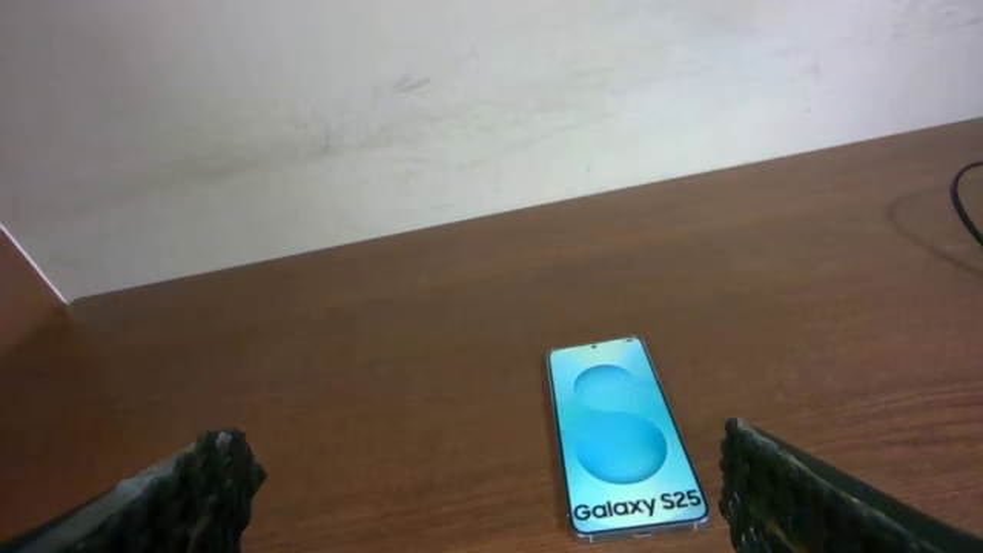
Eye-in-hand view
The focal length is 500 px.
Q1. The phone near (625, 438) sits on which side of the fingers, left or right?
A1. right

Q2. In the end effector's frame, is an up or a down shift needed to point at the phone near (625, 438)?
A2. down

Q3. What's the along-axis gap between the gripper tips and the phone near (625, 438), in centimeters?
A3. 14.9

